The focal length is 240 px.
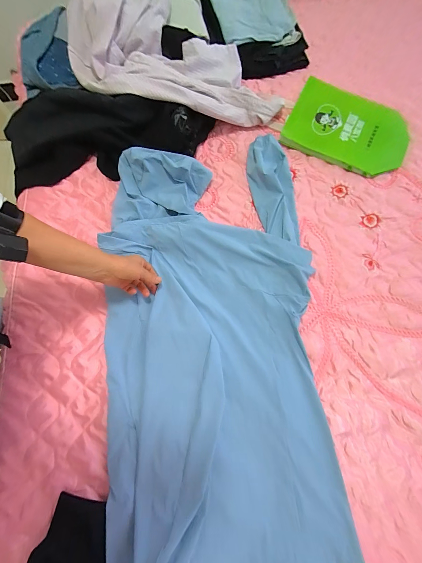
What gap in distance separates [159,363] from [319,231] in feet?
1.572

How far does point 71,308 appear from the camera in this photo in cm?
54.0

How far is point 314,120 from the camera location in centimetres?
66.1

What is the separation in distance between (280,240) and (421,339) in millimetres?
354

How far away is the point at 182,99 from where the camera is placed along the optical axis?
0.603m

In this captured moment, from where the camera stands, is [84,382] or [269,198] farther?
[269,198]

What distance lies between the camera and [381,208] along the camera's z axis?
2.001 ft

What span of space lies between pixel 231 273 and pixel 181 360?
0.708 ft

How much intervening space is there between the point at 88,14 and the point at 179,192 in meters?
0.519

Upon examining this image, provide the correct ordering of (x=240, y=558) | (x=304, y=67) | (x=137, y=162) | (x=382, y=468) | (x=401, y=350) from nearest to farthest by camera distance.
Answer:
(x=240, y=558) → (x=382, y=468) → (x=401, y=350) → (x=137, y=162) → (x=304, y=67)

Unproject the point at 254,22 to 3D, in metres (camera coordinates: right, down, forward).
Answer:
(0.161, -0.963, 0.899)

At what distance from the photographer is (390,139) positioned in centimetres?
63.8

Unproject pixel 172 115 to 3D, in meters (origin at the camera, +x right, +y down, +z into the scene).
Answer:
(-0.097, -0.417, 0.609)

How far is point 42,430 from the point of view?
45.1 centimetres

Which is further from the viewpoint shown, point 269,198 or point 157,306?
point 269,198

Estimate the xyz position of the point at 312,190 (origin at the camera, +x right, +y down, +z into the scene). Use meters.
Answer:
(0.267, -0.238, 0.635)

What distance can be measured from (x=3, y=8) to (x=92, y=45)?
0.589 meters

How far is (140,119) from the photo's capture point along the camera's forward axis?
61.3 centimetres

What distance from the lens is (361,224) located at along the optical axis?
1.968ft

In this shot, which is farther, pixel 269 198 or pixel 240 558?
pixel 269 198

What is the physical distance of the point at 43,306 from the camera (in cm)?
53.5

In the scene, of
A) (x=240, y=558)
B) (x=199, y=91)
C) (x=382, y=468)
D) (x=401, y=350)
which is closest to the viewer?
(x=240, y=558)

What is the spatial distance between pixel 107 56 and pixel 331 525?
109.5 cm
